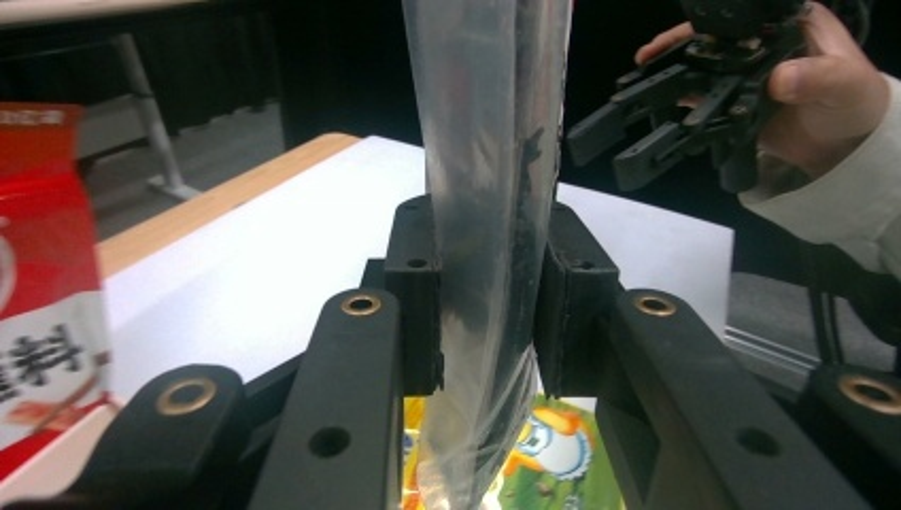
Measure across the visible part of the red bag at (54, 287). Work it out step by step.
True size ≈ 16.5 cm
Edges: (54, 105), (54, 436)
Apparent size = 436 − 105 = 331 px
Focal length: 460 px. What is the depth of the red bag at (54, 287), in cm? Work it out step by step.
Distance from the camera = focal length × true size / apparent size = 460 × 16.5 / 331 = 22.9 cm
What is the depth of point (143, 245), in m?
0.481
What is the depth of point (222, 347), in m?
0.358
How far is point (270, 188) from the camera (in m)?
0.592
